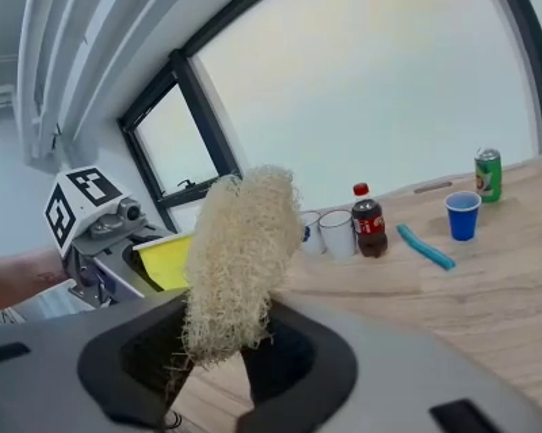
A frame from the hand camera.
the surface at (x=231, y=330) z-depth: 85 millimetres
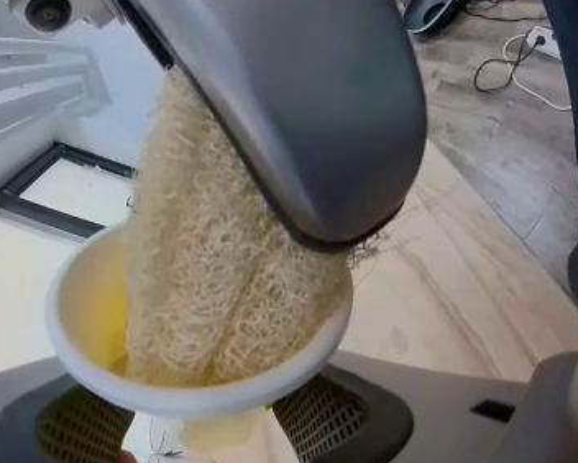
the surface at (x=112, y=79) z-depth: 1921 millimetres
